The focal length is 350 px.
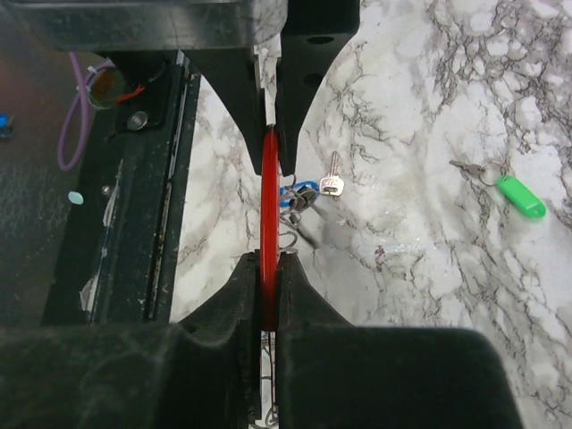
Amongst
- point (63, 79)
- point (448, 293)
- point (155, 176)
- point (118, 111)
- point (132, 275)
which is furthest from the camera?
point (63, 79)

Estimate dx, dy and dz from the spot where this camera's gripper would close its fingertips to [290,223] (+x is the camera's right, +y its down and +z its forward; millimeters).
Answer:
(7, -13, 209)

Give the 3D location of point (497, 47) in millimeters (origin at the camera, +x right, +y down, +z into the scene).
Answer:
(230, -187, 382)

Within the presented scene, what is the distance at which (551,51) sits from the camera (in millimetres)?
364

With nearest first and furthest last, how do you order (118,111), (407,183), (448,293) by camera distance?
(448,293) → (407,183) → (118,111)

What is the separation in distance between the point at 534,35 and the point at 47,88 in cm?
66.7

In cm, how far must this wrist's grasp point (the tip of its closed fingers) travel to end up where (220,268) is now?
21.9

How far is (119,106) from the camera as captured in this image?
48.2cm

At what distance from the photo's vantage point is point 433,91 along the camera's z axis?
0.38m

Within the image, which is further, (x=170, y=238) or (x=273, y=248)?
(x=170, y=238)

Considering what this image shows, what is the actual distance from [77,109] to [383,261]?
18.86 inches

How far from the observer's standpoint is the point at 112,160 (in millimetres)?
448

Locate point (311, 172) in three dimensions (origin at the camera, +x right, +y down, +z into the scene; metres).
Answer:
(0.024, -0.047, 0.375)

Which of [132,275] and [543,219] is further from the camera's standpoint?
[132,275]

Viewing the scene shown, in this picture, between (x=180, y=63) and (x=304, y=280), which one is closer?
(x=304, y=280)

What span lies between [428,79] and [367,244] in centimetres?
20.5

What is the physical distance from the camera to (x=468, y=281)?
11.69 inches

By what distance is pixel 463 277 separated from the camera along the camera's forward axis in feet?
0.98

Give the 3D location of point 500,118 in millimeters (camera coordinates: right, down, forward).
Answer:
(213, -99, 348)

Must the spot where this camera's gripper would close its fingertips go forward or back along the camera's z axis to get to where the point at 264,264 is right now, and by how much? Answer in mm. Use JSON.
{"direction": "back", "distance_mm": 23}

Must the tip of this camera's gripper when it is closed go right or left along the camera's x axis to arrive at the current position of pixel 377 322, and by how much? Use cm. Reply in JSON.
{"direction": "right", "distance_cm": 8.2}

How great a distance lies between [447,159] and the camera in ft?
1.13

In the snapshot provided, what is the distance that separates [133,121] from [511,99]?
0.45m

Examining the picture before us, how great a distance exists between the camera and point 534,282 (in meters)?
0.28

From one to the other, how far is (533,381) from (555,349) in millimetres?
31

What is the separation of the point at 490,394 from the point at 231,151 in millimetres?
402

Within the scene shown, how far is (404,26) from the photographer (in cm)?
42.5
